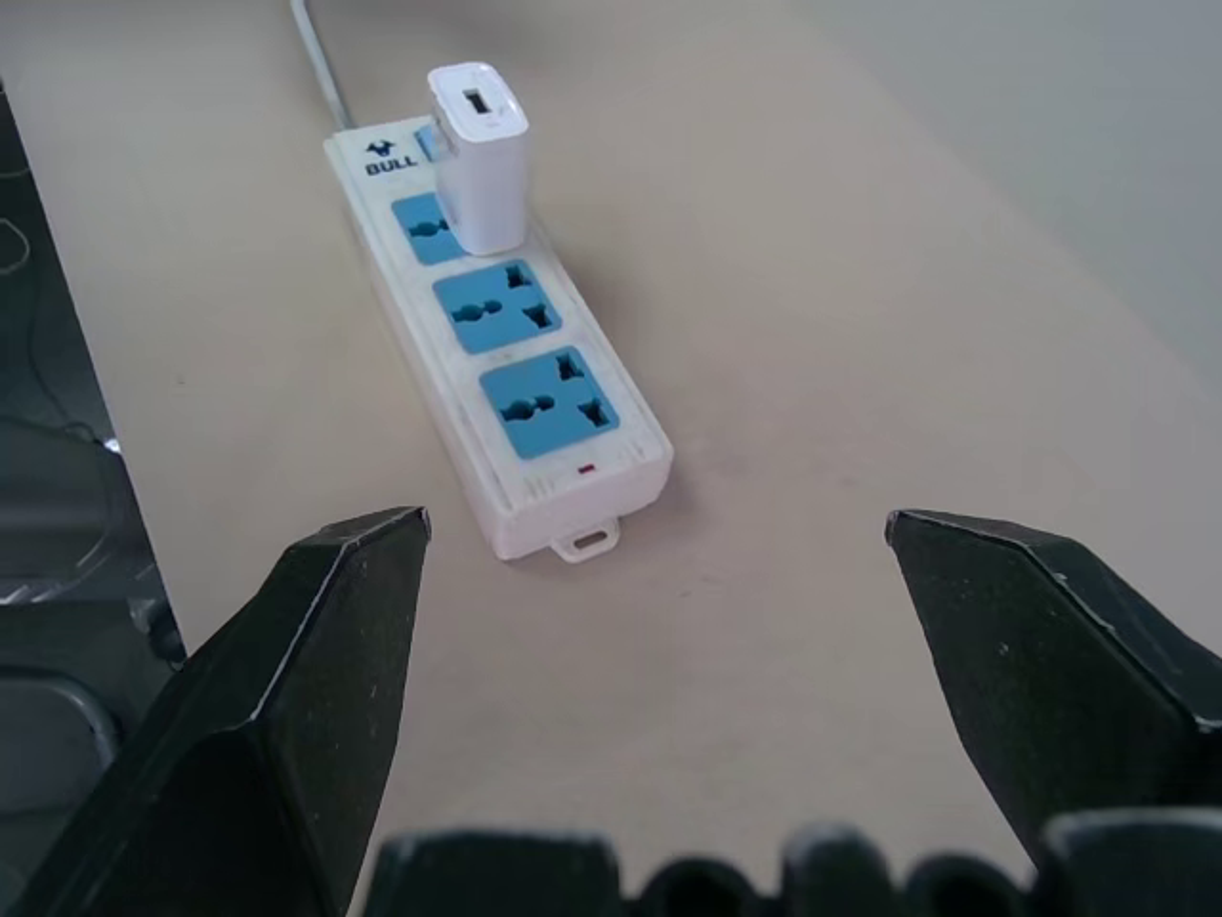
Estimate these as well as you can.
(1) Estimate depth: the white charger near (480, 155).
Solution: 21.8 centimetres
(2) how long the white charger near (480, 155) is?
Solution: 5.7 centimetres
